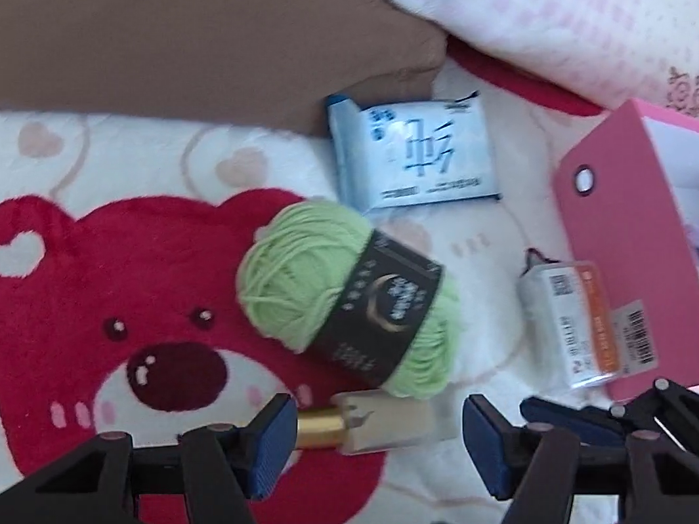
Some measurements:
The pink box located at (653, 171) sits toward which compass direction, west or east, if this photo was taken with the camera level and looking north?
east

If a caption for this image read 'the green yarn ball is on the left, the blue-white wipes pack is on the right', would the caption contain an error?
no

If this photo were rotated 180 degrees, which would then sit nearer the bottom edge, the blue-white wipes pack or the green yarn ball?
the blue-white wipes pack

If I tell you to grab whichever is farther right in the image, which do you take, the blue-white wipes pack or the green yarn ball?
the blue-white wipes pack

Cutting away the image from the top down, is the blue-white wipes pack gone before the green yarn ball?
yes

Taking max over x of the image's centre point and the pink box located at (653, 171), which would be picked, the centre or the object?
the object

